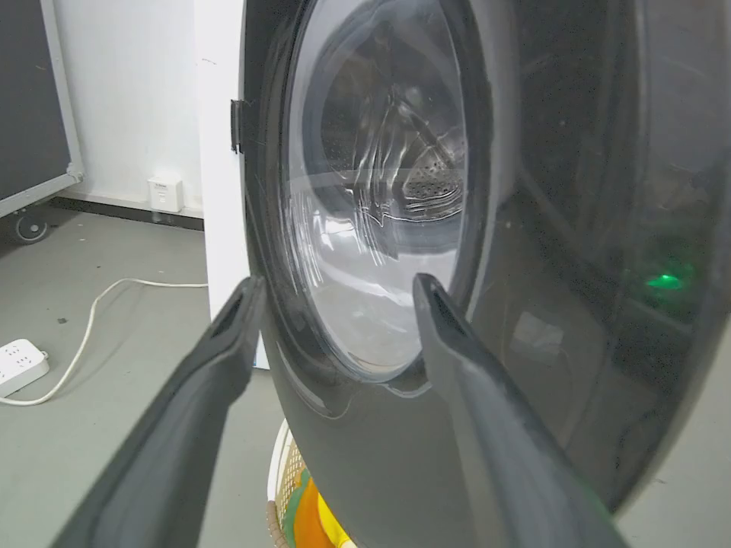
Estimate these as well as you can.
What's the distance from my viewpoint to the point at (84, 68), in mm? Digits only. 938
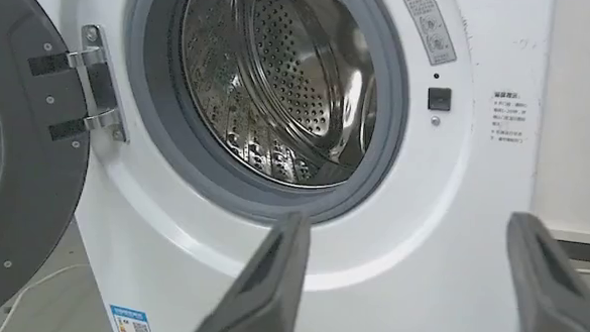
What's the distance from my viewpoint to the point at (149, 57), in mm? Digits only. 624
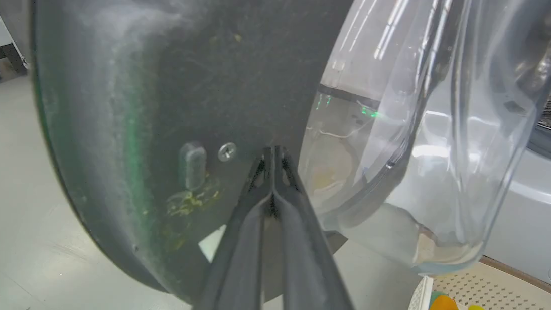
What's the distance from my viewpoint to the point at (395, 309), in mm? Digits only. 512
